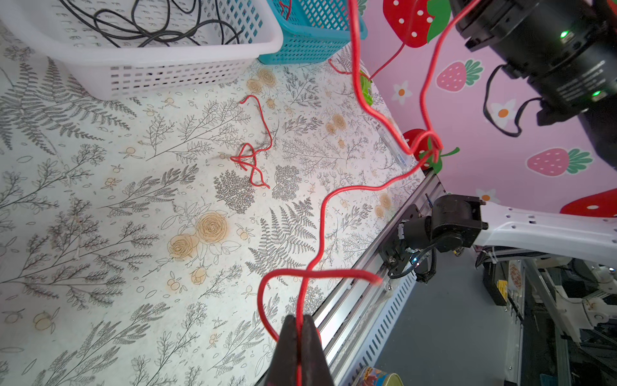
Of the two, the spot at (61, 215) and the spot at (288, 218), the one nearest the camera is the spot at (61, 215).
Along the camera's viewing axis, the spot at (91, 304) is 20.5 cm out.
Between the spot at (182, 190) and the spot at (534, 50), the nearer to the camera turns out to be the spot at (534, 50).
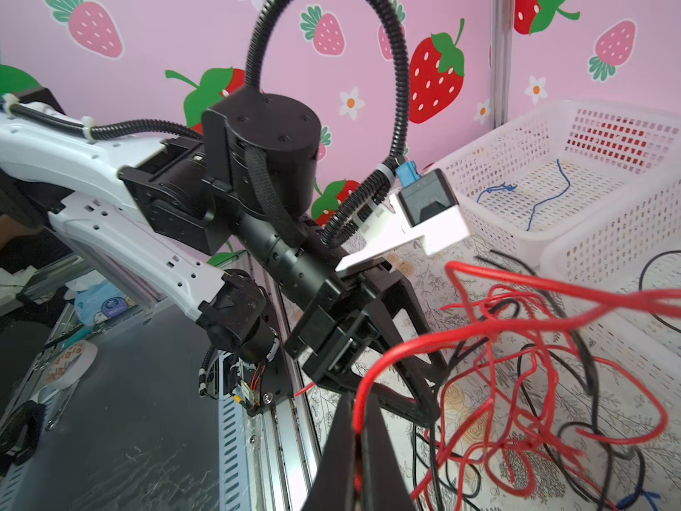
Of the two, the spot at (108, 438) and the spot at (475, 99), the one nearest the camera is the spot at (108, 438).
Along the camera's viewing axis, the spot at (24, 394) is 64.7 cm out.
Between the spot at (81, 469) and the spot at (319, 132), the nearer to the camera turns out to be the spot at (319, 132).
